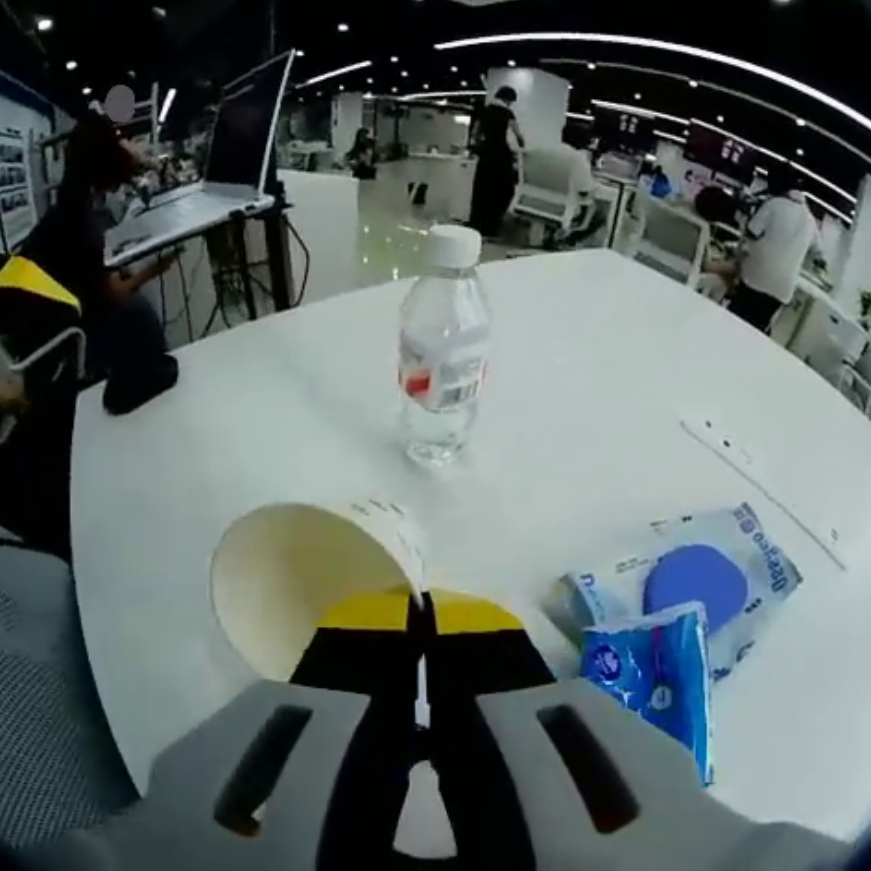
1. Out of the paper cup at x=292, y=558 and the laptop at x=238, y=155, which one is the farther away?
laptop
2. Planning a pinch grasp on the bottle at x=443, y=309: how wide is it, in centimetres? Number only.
5.7
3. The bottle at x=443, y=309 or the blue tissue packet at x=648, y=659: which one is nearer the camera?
blue tissue packet
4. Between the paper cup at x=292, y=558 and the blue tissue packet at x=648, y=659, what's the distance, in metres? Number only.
0.191
